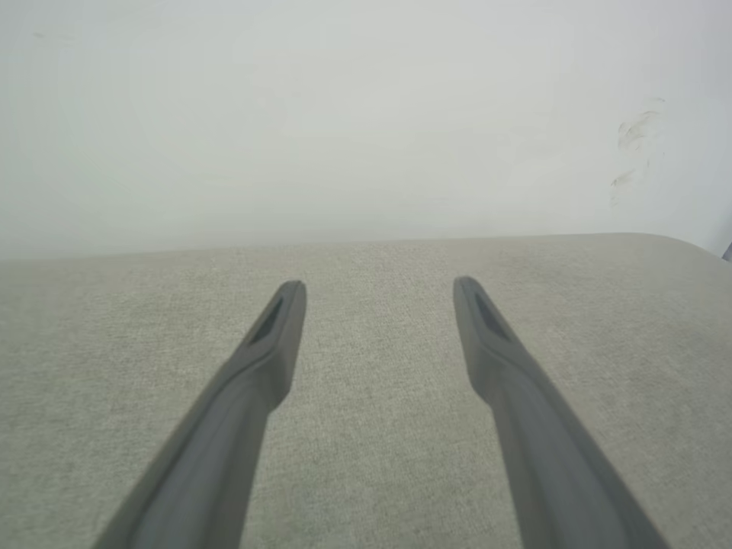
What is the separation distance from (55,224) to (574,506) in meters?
0.594

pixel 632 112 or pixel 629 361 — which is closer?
pixel 629 361

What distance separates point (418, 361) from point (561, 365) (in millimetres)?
101

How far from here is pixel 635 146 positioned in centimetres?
62.3

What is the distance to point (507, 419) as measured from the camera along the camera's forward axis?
2.64 inches

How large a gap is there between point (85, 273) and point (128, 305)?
7.2cm

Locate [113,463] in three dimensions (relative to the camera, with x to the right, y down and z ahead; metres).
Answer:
(-0.117, 0.088, 0.180)

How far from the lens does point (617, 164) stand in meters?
0.636

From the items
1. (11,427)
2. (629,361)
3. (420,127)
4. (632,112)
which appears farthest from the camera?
(632,112)

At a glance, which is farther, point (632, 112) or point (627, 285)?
point (632, 112)

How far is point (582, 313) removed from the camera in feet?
0.995

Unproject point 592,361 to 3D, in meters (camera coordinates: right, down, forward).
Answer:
(0.161, 0.062, 0.254)

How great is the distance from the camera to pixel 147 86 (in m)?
0.414

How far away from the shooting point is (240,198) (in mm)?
507

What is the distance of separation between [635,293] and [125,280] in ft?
1.489

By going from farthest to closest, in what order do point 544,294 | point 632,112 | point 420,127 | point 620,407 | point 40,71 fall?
point 632,112, point 420,127, point 40,71, point 544,294, point 620,407

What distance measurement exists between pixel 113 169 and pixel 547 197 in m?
0.649

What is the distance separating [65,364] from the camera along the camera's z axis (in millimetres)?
228

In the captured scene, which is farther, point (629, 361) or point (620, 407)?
point (629, 361)

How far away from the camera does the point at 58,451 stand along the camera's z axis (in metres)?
0.183

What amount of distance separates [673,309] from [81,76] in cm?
63.9

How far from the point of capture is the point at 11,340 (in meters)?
0.241

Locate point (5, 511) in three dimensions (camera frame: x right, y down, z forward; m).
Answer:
(-0.151, 0.099, 0.160)
